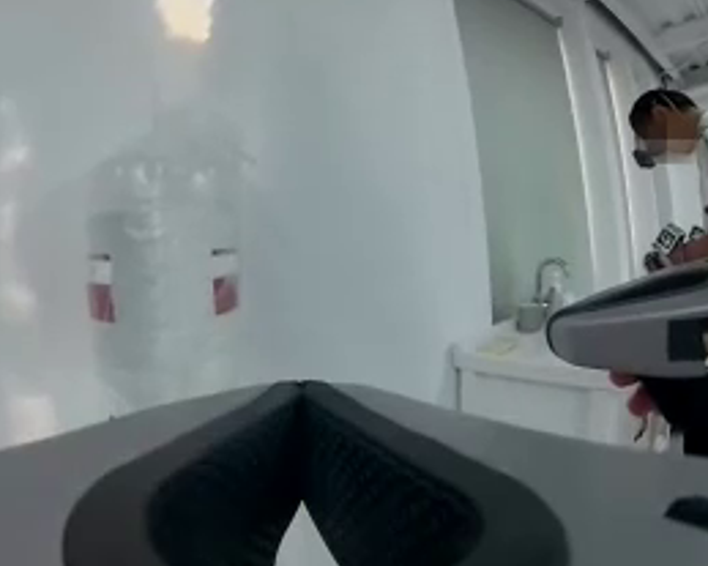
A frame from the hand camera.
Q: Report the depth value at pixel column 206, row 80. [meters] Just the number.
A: 0.801
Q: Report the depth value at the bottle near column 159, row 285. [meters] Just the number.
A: 0.543
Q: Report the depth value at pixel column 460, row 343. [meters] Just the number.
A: 1.338
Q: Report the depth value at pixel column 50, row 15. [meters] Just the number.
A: 0.577
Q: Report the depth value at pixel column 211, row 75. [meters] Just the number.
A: 0.807
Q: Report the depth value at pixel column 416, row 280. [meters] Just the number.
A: 1.215
